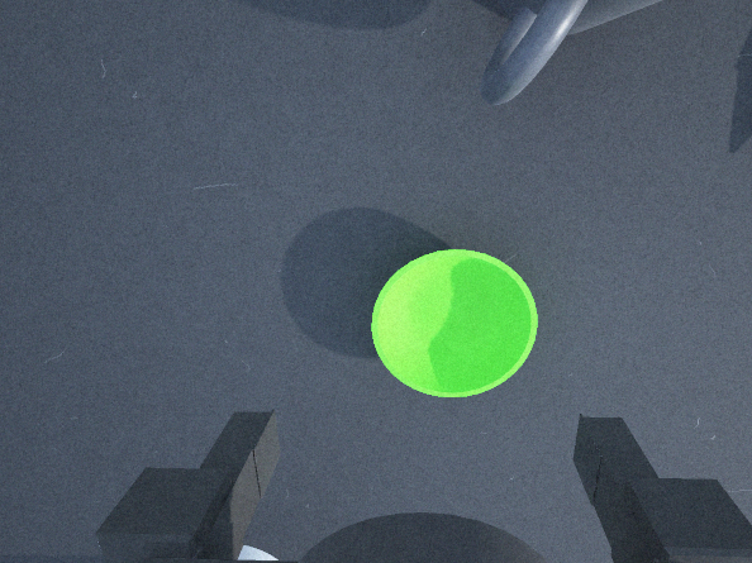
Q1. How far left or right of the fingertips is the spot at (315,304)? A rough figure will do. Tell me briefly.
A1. Maybe 6 centimetres left.

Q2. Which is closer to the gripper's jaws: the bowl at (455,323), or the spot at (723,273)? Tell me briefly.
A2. Closer one's the bowl.

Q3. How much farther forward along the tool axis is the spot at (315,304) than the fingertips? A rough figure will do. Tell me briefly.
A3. Around 11 centimetres forward.

